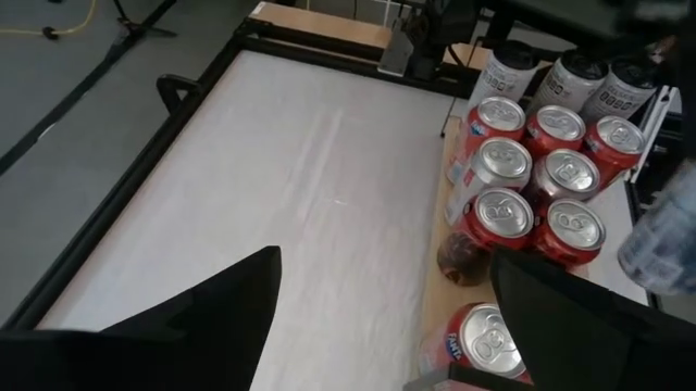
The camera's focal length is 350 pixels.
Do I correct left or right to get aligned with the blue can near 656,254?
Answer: Right.
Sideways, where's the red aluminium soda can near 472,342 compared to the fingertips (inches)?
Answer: Right 3.2 in.
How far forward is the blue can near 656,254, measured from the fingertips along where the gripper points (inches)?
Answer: Approximately 5.1 in.
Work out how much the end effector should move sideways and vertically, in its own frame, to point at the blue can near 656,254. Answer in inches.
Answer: Right 8.4 in / down 2.7 in.
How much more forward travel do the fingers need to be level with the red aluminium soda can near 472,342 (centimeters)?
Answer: Approximately 11.5 cm.
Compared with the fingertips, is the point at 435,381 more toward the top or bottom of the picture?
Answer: Bottom.
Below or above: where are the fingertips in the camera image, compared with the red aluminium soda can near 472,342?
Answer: Above.
